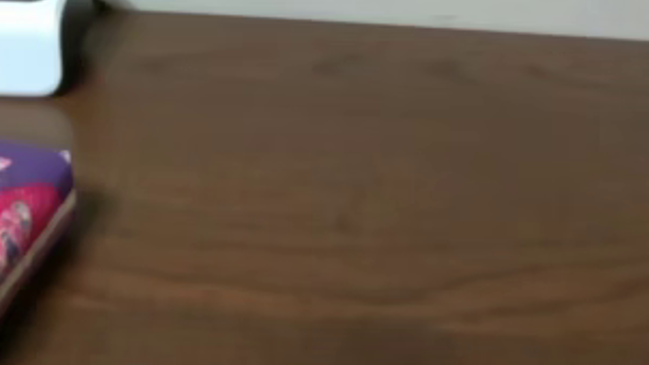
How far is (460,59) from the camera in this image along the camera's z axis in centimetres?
56.1

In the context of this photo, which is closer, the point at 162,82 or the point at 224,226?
the point at 224,226

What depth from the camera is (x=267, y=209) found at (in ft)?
1.28

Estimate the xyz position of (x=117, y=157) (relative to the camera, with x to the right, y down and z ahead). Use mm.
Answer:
(-127, -15, 423)

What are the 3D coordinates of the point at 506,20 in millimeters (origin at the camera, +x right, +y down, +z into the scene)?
(158, -141, 601)

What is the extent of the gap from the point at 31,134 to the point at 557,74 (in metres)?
0.39

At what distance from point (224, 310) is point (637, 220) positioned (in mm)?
238

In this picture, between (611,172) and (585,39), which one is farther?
(585,39)

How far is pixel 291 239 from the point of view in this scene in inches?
14.59

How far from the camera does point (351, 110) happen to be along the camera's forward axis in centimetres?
48.4

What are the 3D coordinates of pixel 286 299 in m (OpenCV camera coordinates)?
(-0.018, 0.055, 0.336)

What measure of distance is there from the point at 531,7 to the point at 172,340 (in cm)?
43.3

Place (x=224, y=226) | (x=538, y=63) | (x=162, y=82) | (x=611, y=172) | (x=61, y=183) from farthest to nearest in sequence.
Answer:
(x=538, y=63) → (x=162, y=82) → (x=611, y=172) → (x=224, y=226) → (x=61, y=183)

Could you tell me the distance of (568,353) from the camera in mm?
319

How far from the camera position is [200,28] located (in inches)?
22.91

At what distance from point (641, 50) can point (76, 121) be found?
46.0 centimetres

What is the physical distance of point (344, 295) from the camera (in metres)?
0.34

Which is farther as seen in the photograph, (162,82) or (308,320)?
(162,82)

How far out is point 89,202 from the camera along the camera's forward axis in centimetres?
38.6

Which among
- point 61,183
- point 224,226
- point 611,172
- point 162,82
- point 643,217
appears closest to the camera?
point 61,183

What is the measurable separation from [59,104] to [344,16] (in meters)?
0.26

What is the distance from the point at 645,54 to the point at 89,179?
0.46 m

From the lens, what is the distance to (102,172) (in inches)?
16.12
